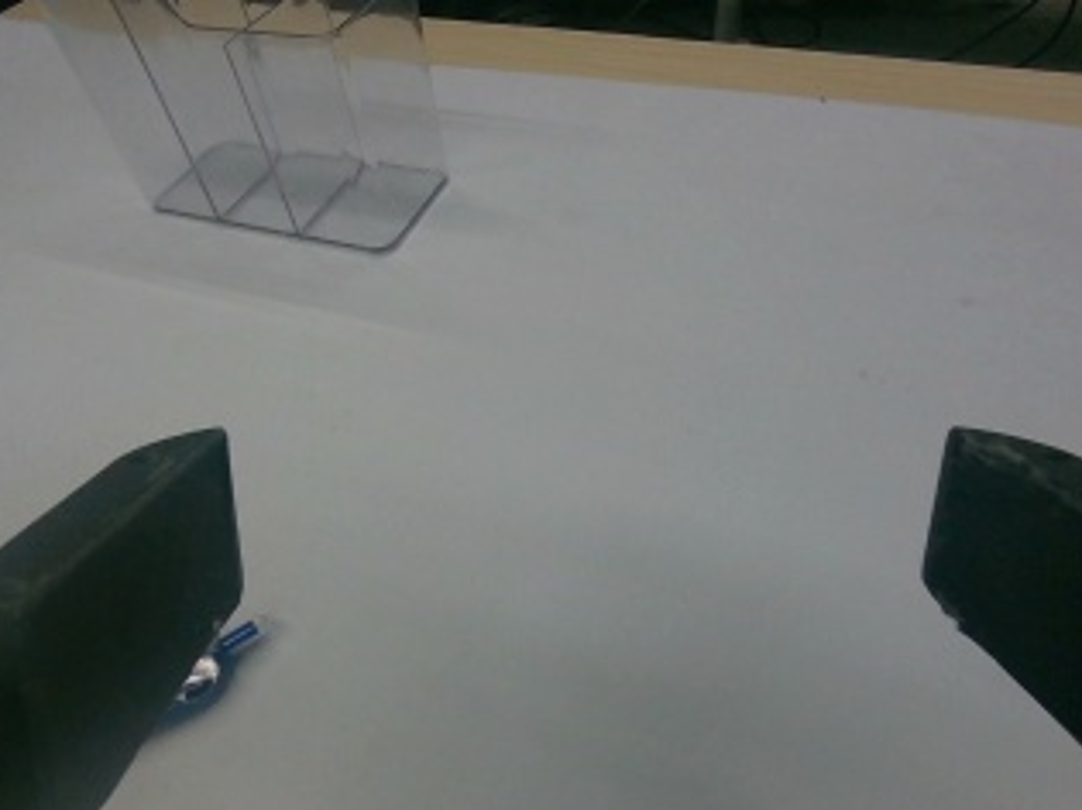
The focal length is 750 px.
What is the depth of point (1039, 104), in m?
0.35
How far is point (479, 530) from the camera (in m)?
0.21
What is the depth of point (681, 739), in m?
0.17
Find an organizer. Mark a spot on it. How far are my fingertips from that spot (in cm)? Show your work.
Where the fingertips would meet: at (569, 454), depth: about 11.2 cm
Organizer: at (262, 97), depth: about 25.7 cm
Ahead = object depth - fingertip depth = 25.7 - 11.2 = 14.5 cm
Right of the fingertips: about -9.4 cm
Down from the fingertips: about -11.4 cm
Straight-line distance = sqrt(ahead^2 + right^2 + down^2) = sqrt(14.5^2 + (-9.4)^2 + (-11.4)^2) = 20.7 cm
